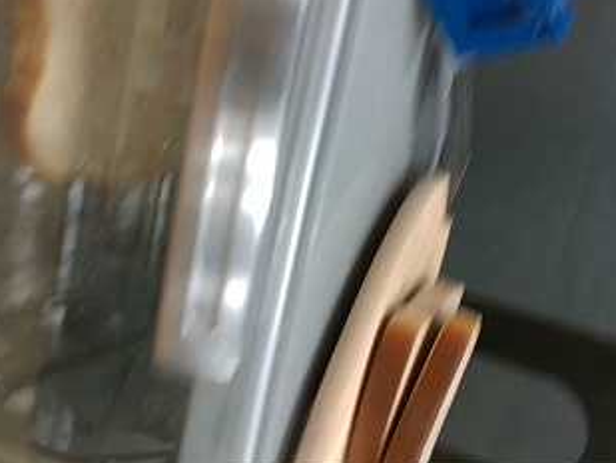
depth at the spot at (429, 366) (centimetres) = 23
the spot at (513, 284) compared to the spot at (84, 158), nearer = spot at (84, 158)
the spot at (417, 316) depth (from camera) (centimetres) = 24
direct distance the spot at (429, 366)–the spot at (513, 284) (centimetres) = 27
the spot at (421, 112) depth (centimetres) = 27
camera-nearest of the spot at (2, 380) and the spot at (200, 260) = spot at (200, 260)
